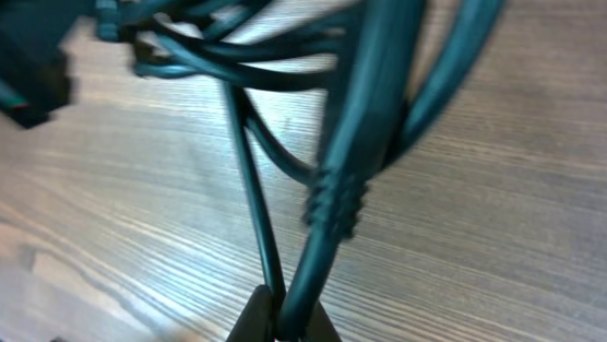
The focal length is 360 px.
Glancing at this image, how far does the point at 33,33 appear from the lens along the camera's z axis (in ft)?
0.398

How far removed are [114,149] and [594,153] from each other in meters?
0.477

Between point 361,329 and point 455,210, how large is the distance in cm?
13.2

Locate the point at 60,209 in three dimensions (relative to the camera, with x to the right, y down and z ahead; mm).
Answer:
(-346, 54, 483)

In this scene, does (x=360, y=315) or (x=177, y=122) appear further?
(x=177, y=122)

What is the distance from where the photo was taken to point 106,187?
44.3cm

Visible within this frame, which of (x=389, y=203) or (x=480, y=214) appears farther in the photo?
(x=389, y=203)

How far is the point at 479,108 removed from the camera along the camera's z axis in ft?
0.902

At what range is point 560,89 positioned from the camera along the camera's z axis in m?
0.255

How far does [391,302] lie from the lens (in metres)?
0.303

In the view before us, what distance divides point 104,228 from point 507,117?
18.14 inches

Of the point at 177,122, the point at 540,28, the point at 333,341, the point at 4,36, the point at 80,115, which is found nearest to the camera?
the point at 333,341

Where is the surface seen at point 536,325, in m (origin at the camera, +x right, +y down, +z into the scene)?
(0.168, 0.112, 0.262)

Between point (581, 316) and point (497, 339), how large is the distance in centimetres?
5.7

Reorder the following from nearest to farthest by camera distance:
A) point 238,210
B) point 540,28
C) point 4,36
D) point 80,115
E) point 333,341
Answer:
point 333,341
point 4,36
point 540,28
point 238,210
point 80,115

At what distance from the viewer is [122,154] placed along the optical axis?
0.431m

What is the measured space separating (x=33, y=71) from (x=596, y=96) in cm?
32.4

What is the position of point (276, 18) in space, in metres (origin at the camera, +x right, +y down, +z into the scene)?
(-0.026, -0.148, 0.343)

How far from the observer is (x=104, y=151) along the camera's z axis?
444 millimetres

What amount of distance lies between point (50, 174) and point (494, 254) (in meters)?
0.556

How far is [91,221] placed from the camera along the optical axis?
0.456m

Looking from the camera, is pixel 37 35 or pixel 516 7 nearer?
pixel 37 35

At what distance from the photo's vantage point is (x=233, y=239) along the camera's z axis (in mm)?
366
